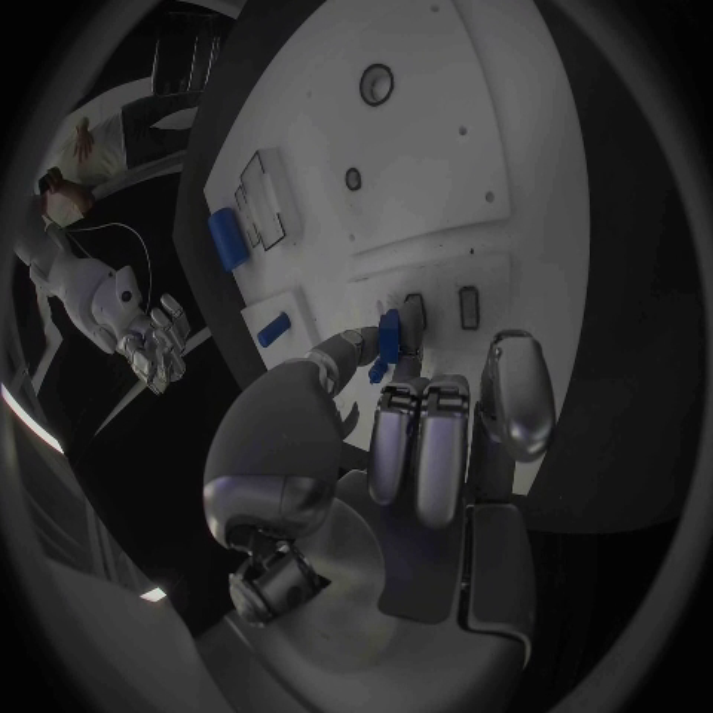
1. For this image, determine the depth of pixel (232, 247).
20.0 centimeters
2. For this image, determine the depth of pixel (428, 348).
14.5 centimeters
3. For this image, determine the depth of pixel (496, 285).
9.7 centimeters
